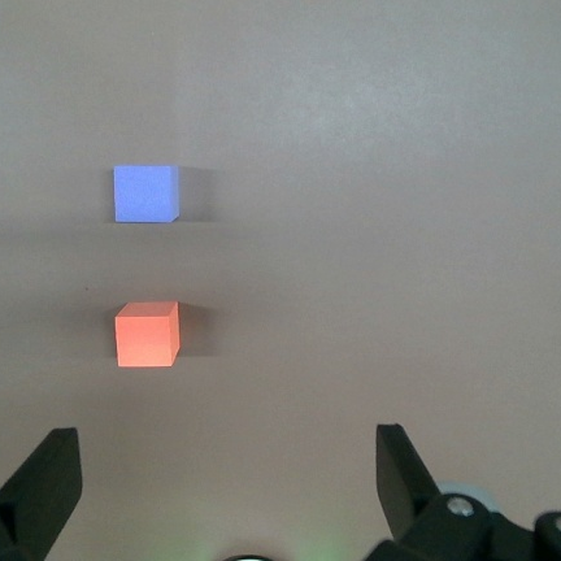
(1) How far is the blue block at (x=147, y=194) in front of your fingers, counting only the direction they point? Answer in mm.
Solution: 386 mm.
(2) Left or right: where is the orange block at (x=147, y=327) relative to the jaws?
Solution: Left.
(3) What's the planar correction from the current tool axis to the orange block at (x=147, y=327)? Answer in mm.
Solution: 114 mm to the left, 73 mm down.
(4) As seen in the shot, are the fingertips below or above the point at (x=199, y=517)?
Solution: Above.
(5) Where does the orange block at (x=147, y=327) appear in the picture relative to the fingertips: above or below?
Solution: Above.
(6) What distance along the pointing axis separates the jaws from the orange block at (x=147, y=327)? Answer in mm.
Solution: 397 mm.
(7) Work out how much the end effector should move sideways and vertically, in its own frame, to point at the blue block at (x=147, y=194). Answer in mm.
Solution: 108 mm to the left, 77 mm up.
